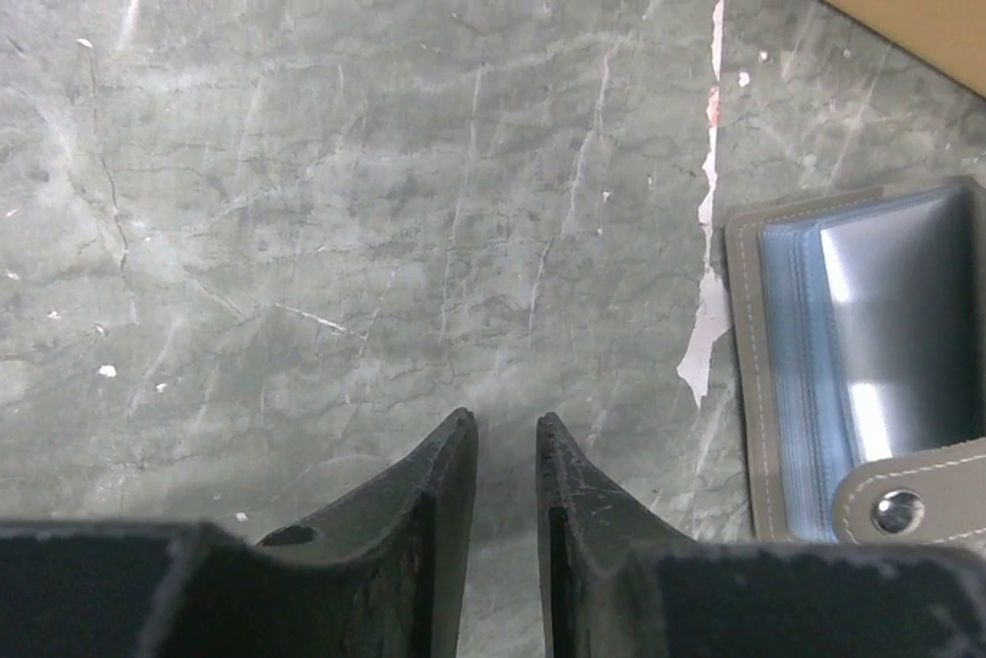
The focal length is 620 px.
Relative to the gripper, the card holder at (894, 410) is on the right.
